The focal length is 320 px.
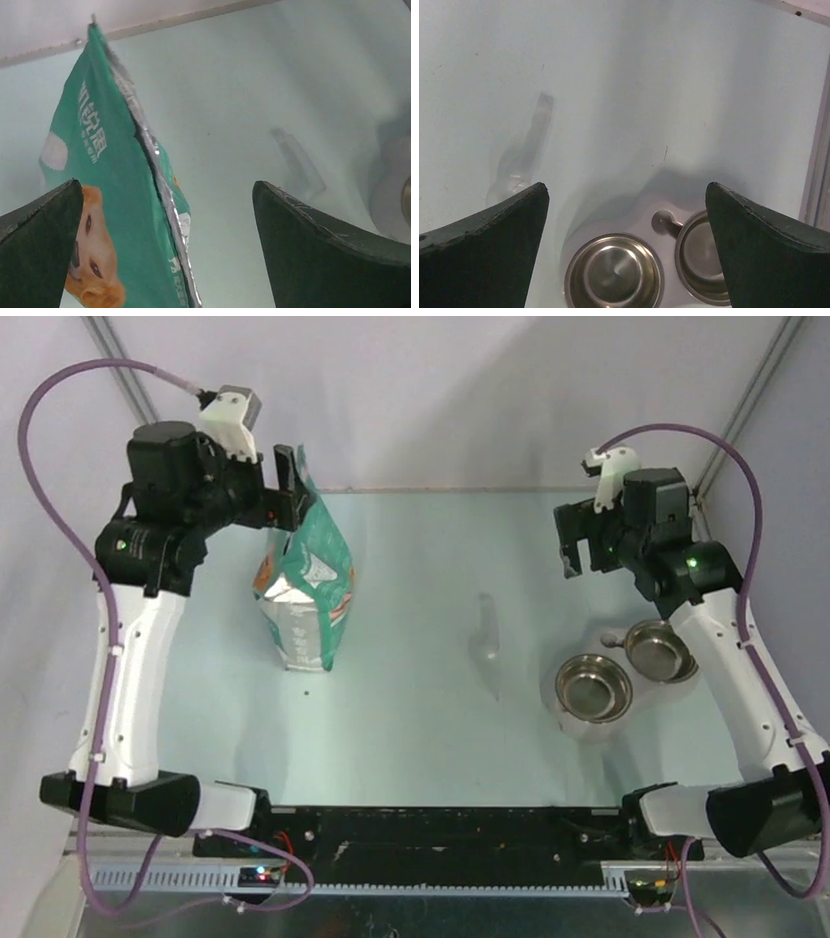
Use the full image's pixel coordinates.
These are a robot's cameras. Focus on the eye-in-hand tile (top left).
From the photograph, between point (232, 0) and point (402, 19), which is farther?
point (402, 19)

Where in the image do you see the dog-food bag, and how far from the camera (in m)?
[101, 144], 0.238 m

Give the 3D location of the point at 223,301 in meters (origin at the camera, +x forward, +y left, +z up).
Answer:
(0.515, -0.026, -0.232)

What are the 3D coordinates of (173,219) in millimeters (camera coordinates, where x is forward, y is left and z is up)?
(195, 20, -40)

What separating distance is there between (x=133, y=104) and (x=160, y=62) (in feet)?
1.48

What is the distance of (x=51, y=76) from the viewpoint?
0.57 m

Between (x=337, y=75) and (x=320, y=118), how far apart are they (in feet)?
0.38

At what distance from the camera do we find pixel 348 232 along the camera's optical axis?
9.2 centimetres

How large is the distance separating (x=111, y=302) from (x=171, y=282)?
83mm

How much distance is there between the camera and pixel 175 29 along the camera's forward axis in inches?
26.05

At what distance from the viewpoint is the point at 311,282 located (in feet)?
0.30

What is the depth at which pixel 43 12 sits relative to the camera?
0.52m

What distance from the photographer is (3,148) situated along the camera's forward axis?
1.691ft

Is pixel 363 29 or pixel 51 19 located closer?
pixel 51 19

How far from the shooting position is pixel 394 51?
753 millimetres

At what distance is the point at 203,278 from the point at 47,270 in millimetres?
449

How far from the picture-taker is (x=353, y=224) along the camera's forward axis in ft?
1.97

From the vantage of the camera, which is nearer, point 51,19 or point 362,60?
point 51,19
